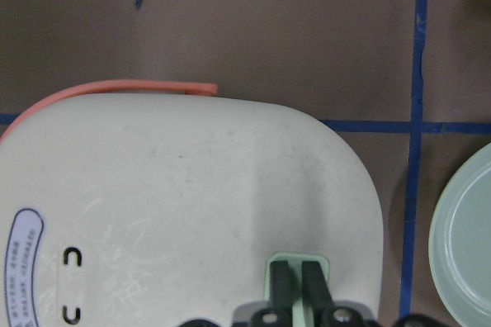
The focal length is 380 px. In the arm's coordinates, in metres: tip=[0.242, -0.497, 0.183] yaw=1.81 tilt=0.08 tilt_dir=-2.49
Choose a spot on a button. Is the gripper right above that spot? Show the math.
Button: at (297, 261)
Spot straight below the gripper: (286, 205)
Offset right in the image ≈ 0.002 m
Offset up in the image ≈ 0.011 m, after correcting for the viewing angle (in raw pixels, the point is below the landing spot)
Image right, in the arm's axes = (cos(yaw), sin(yaw)) = (cos(1.81), sin(1.81)) = (-0.237, 0.972)
Image up, in the arm's axes = (-sin(yaw), cos(yaw)) = (-0.972, -0.237)
Move = offset right · image right + offset up · image up = 0.002 · (-0.237, 0.972) + 0.011 · (-0.972, -0.237) = (-0.011, -0.001) m
Goal = tip + move = (0.242, -0.497) + (-0.011, -0.001) = (0.231, -0.498) m
Length of the move = √((-0.011)² + (-0.001)²) = 0.011 m
Lined up (within 0.02 m)? 0.011 < 0.02, so yes
